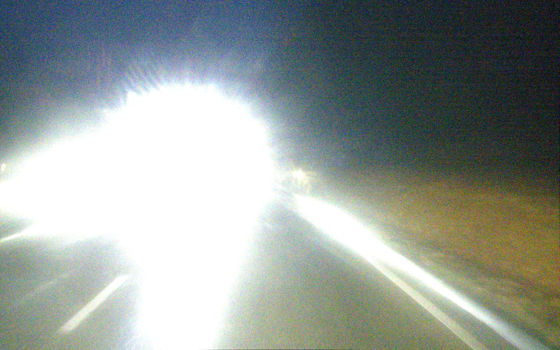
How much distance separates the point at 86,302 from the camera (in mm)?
10002

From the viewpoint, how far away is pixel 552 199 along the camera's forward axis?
15.6 meters

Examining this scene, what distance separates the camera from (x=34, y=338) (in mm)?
8375

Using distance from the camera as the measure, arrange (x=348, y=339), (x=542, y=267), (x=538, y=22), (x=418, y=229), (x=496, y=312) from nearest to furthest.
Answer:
(x=348, y=339) < (x=496, y=312) < (x=542, y=267) < (x=418, y=229) < (x=538, y=22)

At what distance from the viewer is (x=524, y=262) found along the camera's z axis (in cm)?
1294

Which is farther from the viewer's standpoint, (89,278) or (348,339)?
(89,278)

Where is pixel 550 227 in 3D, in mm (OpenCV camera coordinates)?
(3800, 773, 13950)

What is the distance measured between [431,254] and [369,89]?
4093cm

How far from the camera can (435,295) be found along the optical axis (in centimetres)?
1132

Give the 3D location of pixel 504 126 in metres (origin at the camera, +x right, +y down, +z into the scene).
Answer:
(6.15, -1.21, 27.14)

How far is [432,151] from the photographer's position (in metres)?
36.7

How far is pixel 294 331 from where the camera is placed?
892cm

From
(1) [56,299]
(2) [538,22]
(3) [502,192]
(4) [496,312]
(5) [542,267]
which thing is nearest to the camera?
(4) [496,312]

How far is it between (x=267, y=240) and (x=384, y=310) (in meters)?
8.82

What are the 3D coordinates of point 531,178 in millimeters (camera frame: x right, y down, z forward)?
(4563, 124, 18006)

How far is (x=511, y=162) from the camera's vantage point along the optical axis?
2167cm

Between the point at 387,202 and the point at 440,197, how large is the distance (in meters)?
4.79

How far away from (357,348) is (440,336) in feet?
2.93

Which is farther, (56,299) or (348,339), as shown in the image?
(56,299)

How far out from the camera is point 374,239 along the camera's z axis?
18517 millimetres

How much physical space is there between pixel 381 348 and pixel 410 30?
29.6 m

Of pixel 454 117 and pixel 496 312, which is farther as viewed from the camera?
pixel 454 117

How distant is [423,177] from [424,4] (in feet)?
34.7
